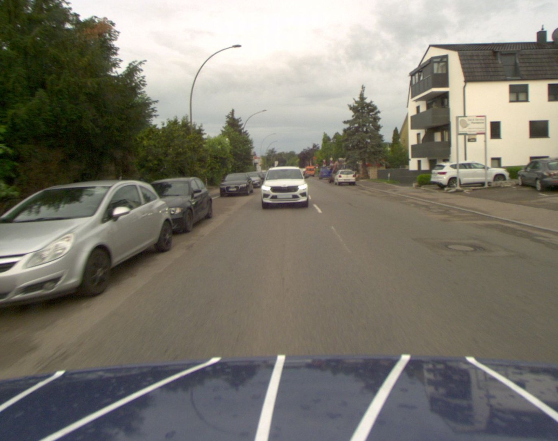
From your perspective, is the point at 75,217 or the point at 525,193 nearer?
the point at 75,217

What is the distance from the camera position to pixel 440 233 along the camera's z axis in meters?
9.45

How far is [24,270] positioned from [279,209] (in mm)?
11222

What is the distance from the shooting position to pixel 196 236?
31.4 feet

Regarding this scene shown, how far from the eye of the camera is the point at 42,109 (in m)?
8.46

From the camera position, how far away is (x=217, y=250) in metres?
7.88

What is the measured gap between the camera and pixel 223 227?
10.8 meters

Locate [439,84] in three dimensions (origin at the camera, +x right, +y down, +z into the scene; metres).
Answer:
(13.51, -11.40, 29.58)

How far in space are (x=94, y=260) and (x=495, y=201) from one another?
15.8 m

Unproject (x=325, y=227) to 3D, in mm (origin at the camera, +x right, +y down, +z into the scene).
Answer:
(1260, 168, 10129)

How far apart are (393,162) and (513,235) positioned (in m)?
43.1

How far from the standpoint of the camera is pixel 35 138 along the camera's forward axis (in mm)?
8930

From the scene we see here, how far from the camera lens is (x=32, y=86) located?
9145mm

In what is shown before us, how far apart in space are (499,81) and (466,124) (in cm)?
1117

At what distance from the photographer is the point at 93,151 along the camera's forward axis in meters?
12.2

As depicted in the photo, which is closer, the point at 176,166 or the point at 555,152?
the point at 176,166

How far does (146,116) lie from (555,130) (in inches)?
1193

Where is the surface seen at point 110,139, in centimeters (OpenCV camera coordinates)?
(-500, -242, 1074)

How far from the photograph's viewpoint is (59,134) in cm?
950

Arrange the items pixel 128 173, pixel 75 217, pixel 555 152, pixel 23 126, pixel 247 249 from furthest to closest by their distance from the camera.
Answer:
1. pixel 555 152
2. pixel 128 173
3. pixel 23 126
4. pixel 247 249
5. pixel 75 217

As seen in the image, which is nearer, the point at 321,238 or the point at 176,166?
the point at 321,238

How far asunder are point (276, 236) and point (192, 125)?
1669 centimetres

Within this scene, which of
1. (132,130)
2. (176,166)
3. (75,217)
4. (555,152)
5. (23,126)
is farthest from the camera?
(555,152)
